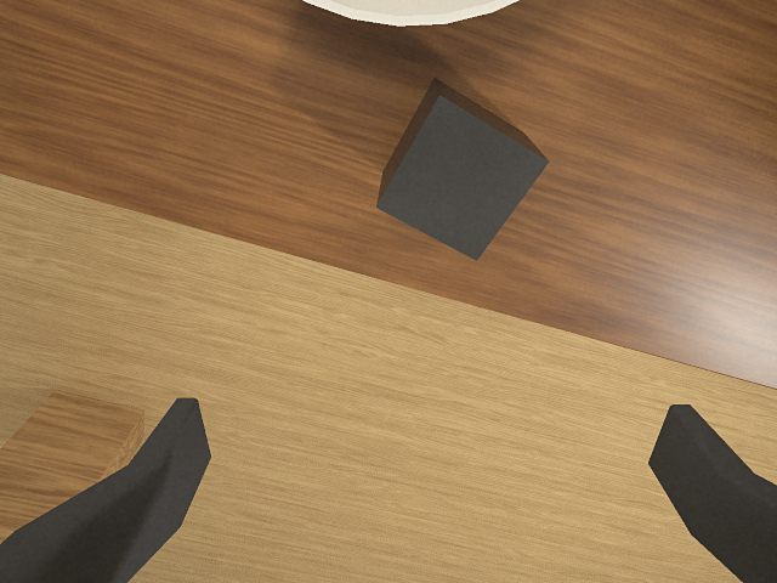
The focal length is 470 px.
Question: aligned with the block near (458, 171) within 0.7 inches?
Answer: No

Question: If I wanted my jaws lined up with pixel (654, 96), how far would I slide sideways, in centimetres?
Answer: Roughly 10.9 centimetres to the right.

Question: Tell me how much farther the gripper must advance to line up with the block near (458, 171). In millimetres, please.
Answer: 105 millimetres.

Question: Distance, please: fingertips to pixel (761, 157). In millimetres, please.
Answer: About 226 millimetres straight-line.

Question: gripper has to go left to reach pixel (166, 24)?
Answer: Yes

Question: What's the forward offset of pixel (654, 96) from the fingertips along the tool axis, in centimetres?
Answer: Estimated 15.0 centimetres.

